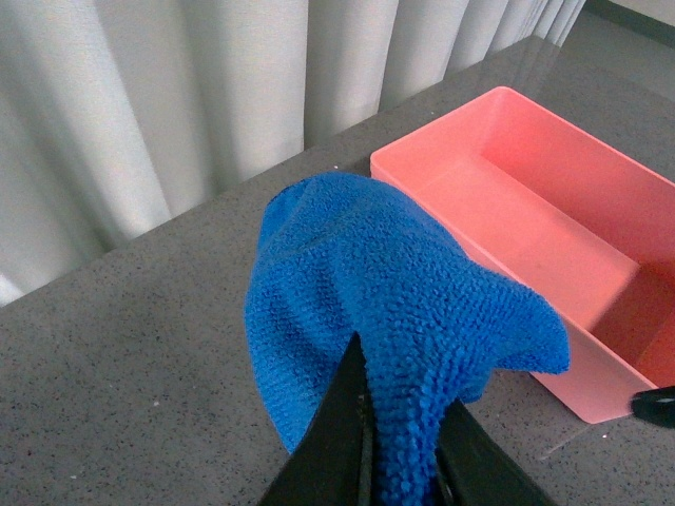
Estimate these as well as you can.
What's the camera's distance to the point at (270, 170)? 55.7 centimeters.
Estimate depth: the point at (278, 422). 12.0 centimeters.
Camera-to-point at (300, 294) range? 12.1 centimeters.
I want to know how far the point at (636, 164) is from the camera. 43.9 centimeters.
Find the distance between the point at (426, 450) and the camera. 6.5 centimeters.
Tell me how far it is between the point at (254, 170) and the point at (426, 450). 53.0 centimeters.
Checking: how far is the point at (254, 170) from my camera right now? 55.8 centimeters.
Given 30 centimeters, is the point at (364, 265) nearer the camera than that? Yes.
